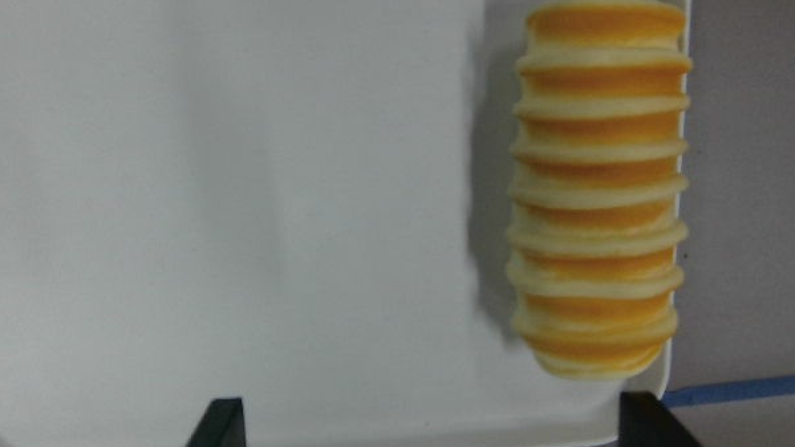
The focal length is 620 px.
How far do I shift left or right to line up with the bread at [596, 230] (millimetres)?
61 millimetres to the right
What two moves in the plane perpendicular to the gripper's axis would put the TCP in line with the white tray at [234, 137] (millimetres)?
70 millimetres to the left, then 68 millimetres up
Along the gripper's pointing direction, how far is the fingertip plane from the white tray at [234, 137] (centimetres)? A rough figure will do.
About 9 centimetres
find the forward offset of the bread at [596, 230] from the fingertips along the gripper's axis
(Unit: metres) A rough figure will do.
About 0.06 metres
